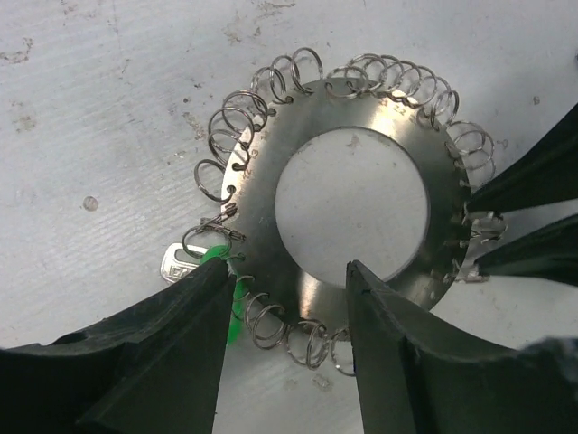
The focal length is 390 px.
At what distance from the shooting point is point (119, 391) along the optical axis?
6.1 cm

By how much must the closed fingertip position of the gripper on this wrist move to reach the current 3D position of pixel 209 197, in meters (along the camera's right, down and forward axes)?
(-0.038, -0.028, 0.046)

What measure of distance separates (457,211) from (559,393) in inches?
8.09

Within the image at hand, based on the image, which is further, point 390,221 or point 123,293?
point 390,221

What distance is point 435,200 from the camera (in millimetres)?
219

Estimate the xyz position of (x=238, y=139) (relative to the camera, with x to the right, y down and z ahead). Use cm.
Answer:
(-2.5, -3.9, 20.0)

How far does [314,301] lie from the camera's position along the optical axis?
20.3 cm

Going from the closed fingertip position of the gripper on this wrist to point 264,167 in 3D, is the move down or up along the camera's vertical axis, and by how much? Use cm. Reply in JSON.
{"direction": "up", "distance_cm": 4.4}

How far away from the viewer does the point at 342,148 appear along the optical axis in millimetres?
210

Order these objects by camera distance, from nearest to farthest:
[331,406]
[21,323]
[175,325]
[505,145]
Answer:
[175,325]
[21,323]
[331,406]
[505,145]

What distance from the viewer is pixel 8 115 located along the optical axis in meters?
0.182

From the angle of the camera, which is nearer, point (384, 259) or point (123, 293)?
point (123, 293)

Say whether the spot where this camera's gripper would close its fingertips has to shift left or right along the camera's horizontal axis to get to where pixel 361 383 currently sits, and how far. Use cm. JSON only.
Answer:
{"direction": "right", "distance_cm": 2.2}

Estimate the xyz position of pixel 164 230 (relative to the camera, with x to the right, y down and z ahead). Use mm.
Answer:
(-60, 6, 191)

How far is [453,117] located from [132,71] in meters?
0.175

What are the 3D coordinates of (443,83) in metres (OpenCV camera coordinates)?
(0.090, -0.077, 0.224)

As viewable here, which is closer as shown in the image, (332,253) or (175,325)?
(175,325)

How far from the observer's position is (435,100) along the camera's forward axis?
0.223 metres

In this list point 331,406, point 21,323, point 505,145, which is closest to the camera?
point 21,323

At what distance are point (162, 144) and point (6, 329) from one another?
4.28 inches

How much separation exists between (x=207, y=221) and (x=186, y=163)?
31 millimetres

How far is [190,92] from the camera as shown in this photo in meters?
0.197

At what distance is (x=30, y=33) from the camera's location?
18.5 centimetres

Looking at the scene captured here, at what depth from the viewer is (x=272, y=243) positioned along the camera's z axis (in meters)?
0.200

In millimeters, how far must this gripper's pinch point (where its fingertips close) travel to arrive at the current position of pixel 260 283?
53

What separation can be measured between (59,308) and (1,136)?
8.3 centimetres

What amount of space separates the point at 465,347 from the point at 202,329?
0.069 metres
